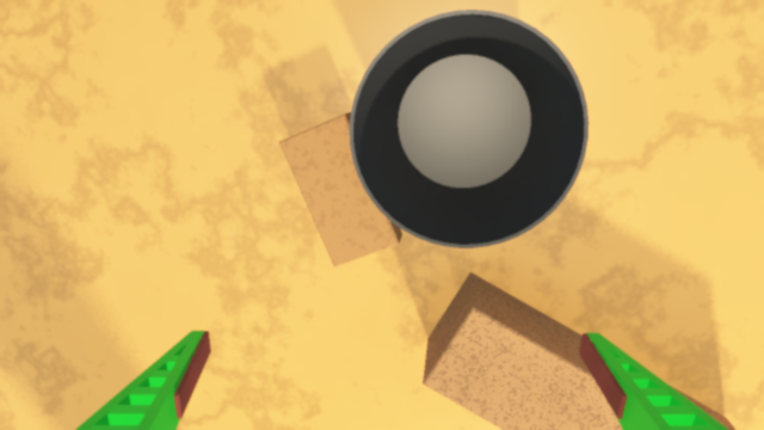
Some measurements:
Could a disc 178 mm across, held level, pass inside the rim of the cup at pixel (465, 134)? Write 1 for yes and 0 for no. 0
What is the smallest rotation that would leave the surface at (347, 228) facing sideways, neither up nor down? Approx. 90°
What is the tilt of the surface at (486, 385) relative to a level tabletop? Approx. 0°
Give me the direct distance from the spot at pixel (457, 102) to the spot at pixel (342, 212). Approx. 74 mm
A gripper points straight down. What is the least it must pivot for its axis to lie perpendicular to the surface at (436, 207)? Approx. 79°
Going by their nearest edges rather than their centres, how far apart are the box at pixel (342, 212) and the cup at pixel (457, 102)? Approx. 13 mm
